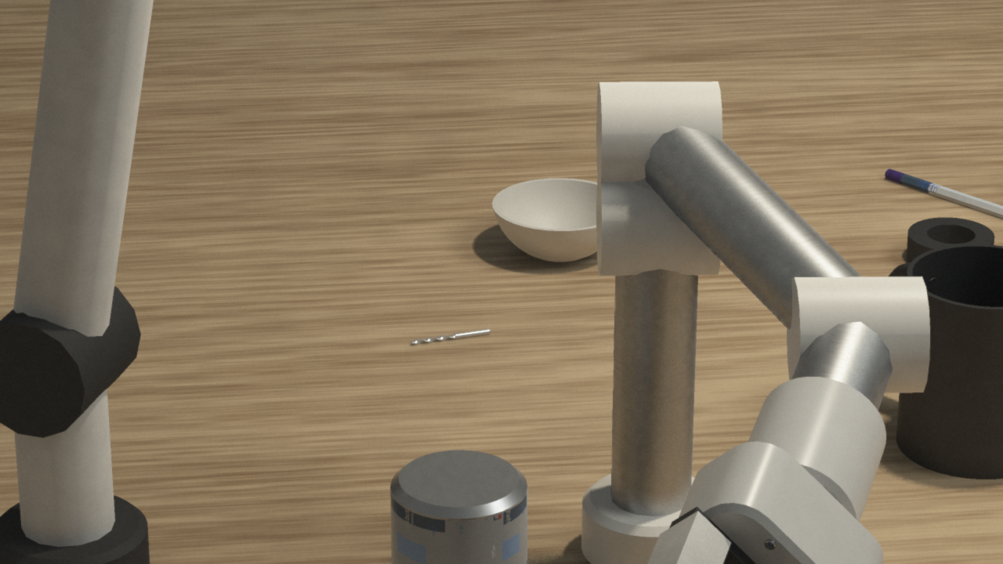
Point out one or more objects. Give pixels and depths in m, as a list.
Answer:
- mug [959,365]: 1.630 m

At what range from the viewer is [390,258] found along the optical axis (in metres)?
1.94

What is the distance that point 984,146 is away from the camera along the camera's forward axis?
6.959 ft

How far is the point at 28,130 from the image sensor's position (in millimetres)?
2146

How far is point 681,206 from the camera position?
4.756 feet

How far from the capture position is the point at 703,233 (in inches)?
56.67

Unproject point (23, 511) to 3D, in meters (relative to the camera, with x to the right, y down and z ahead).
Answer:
(-0.249, 0.120, 1.518)

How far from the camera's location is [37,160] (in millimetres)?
1428

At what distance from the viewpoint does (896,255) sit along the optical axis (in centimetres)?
194.1

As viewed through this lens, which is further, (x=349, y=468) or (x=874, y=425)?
(x=349, y=468)

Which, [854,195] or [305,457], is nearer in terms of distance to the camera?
[305,457]

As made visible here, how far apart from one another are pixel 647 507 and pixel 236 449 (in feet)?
0.90

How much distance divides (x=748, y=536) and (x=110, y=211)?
1.283 feet

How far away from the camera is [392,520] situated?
1.40m

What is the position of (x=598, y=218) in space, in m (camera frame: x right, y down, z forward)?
(0.050, -0.033, 1.504)

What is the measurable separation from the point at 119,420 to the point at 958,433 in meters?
0.49

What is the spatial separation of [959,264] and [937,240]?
0.25m

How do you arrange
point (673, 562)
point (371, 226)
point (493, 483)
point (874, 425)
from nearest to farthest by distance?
point (673, 562)
point (874, 425)
point (493, 483)
point (371, 226)
